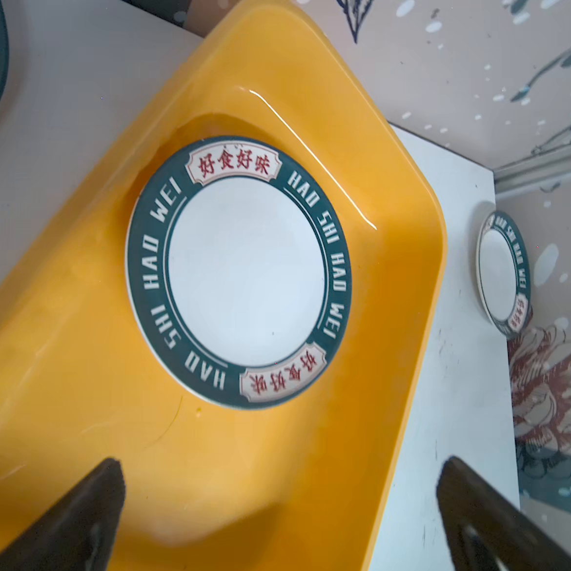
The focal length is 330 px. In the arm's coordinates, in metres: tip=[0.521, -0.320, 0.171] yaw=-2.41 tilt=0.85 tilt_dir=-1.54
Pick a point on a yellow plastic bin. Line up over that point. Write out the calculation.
Yellow plastic bin: at (259, 489)
Where the gripper would land: (141, 402)
Offset right in the picture ≈ 0.089 m
Offset up in the picture ≈ -0.070 m
Picture right, in the arm's axes = (cos(yaw), sin(yaw)) = (cos(-2.41), sin(-2.41)) = (-0.744, -0.668)
Picture up, in the arm's axes = (-sin(yaw), cos(yaw)) = (0.668, -0.744)
Move = offset right × picture right + offset up × picture up = 0.089 × (-0.744, -0.668) + (-0.070) × (0.668, -0.744) = (-0.113, -0.007) m
Target = tip + move = (0.521, -0.320) + (-0.113, -0.007) = (0.408, -0.327) m
Length of the move = √((-0.113)² + (-0.007)²) = 0.113 m
Lined up before moving (within 0.02 m)? 0.113 ≥ 0.02, so no
